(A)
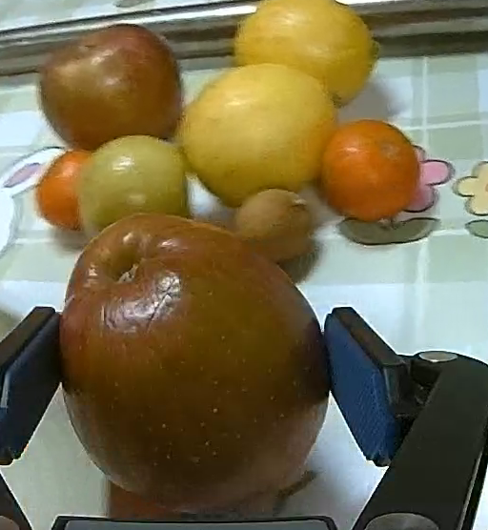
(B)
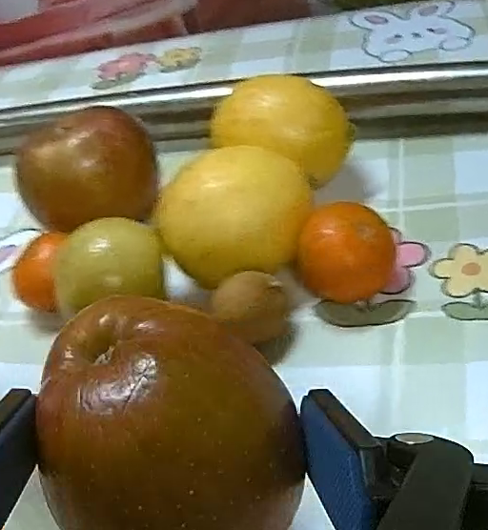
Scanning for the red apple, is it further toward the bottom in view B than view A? yes
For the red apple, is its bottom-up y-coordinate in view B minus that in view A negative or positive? negative
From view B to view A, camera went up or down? down
